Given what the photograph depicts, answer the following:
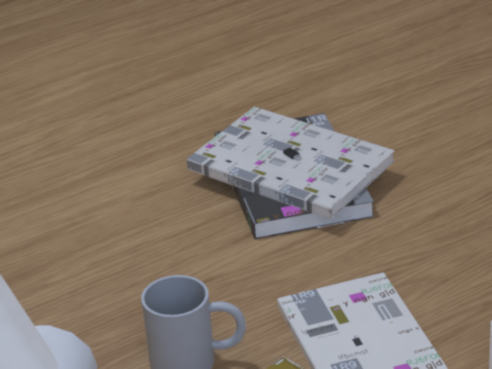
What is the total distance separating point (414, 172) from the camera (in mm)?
1867

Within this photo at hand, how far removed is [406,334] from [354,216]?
23.9cm

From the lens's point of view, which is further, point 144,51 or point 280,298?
point 144,51

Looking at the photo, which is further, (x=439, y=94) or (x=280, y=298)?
(x=439, y=94)

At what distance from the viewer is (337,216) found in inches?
70.11

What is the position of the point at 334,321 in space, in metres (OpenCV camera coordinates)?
(0.096, 0.149, 1.611)

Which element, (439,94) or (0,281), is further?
(439,94)

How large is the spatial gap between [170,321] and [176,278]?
67 mm

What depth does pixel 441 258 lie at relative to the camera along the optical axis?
1714 millimetres

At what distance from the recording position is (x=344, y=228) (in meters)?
1.775

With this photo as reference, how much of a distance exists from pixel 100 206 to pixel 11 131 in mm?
234

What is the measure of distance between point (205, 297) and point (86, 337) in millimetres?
173

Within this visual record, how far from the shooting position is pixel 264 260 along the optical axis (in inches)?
68.15

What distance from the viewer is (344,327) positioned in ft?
5.257

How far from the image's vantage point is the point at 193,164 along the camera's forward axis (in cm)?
185.1

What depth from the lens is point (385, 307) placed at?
162.6 centimetres

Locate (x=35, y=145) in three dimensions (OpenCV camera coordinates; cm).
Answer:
(-28.0, -5.2, 197.6)

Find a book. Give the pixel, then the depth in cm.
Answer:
(284,177), 180.4 cm
